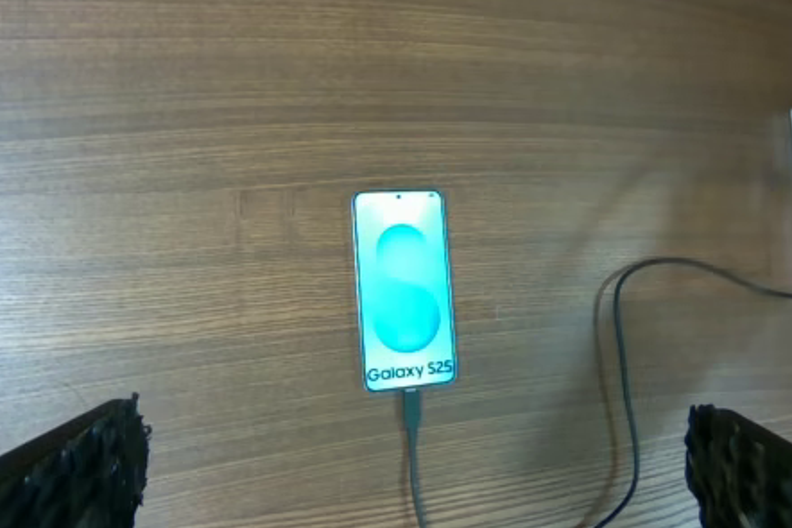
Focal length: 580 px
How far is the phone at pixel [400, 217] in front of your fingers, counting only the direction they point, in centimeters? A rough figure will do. 32 centimeters in the pointing direction.
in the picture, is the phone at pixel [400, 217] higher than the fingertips Yep.
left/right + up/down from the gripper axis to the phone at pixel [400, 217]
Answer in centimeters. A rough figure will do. The gripper should go 2 centimeters left and 11 centimeters down.
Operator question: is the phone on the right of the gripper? nope
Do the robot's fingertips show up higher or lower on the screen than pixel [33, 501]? The robot's fingertips are higher in the image.
